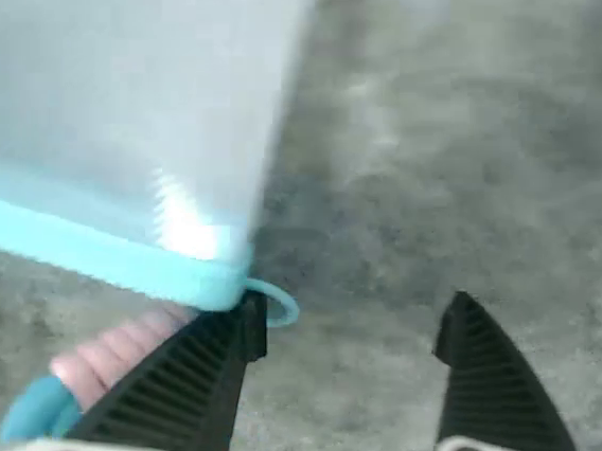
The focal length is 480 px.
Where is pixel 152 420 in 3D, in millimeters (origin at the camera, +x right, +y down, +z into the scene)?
(-25, 33, 82)

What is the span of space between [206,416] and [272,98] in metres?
0.07

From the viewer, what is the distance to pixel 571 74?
11.4 cm

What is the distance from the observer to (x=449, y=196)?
123 millimetres

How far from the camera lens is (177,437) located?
0.08 metres

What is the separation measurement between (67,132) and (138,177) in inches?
0.80

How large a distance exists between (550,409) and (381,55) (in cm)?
8.4

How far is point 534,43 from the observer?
0.11m

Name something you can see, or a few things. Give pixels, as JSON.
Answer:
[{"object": "pink ribbed bead", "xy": [119, 354]}, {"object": "small blue ring", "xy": [279, 308]}]

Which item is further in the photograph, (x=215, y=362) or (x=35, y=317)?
(x=35, y=317)

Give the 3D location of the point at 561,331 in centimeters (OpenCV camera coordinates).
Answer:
(7.2, 2.9, 13.1)

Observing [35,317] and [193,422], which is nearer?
[193,422]

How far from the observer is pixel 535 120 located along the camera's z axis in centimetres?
11.7

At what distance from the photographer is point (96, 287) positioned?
134 millimetres

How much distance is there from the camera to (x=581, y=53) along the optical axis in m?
0.11

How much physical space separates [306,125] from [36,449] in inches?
3.39

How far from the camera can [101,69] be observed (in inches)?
4.65
